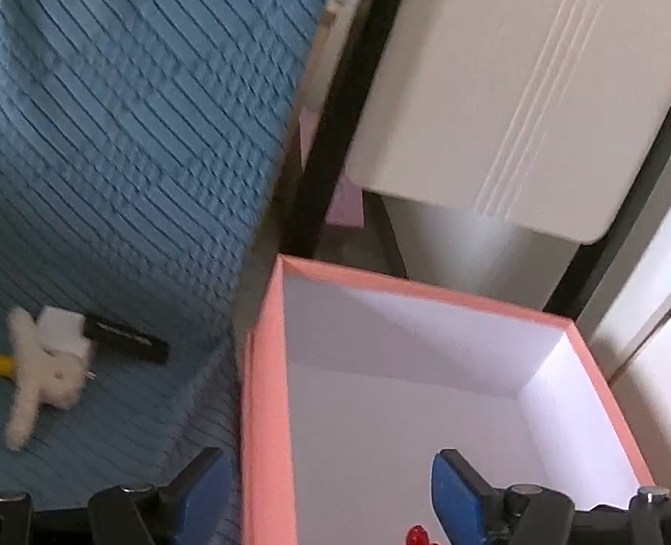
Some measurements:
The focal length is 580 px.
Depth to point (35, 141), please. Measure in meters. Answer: 0.402m
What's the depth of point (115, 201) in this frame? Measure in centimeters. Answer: 44.8cm
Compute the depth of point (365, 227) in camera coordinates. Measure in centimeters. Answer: 146.7cm
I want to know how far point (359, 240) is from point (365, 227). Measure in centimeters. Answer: 4.8cm
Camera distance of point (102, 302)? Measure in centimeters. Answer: 49.5cm
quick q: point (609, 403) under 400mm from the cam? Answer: no
